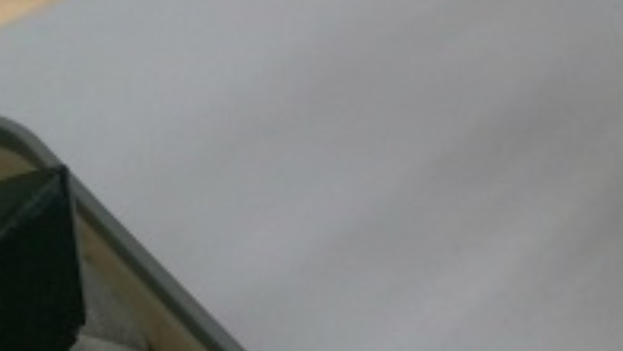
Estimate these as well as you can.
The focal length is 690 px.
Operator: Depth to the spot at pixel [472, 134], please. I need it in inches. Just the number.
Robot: 14.5
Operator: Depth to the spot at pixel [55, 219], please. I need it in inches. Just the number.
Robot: 3.3
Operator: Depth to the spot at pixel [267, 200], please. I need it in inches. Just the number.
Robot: 13.1
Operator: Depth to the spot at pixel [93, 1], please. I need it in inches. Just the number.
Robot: 16.5
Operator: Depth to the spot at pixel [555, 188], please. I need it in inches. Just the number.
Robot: 13.6
